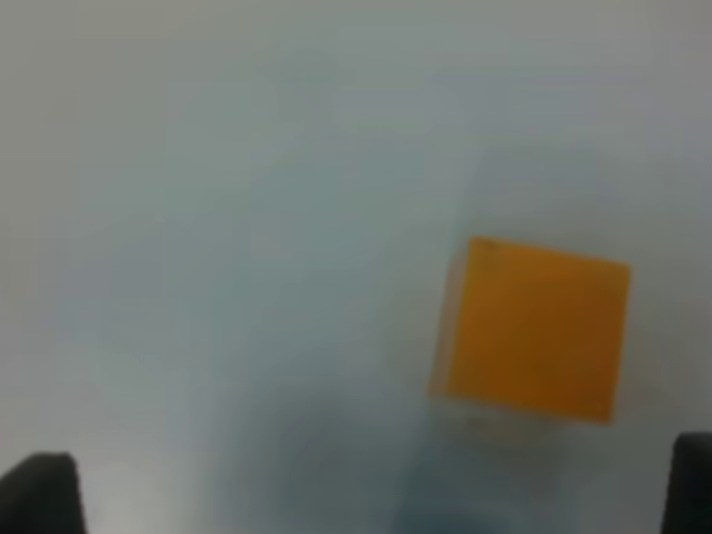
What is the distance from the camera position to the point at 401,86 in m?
0.25

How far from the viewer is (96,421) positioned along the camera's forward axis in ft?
0.75

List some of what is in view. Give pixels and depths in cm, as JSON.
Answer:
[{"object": "loose orange cube", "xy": [534, 331], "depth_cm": 19.8}]

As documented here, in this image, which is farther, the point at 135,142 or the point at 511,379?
the point at 135,142

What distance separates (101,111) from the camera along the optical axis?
24.7 centimetres

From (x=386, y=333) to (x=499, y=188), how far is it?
56mm

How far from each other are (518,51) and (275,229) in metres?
0.09

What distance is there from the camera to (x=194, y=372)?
23.2 centimetres

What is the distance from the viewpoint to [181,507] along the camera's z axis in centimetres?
22.4

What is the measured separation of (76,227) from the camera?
0.24 meters

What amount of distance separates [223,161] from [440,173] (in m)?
0.07

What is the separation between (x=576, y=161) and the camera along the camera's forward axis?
0.25m

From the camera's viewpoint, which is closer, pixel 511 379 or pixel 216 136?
pixel 511 379

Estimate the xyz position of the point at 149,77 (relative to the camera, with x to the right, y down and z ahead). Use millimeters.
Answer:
(-63, -58, 250)

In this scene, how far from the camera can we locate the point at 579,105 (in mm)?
254

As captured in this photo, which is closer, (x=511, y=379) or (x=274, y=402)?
(x=511, y=379)

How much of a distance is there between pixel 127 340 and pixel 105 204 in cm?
4.1

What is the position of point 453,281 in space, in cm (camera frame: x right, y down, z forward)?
(2.7, 0.4, 23.1)
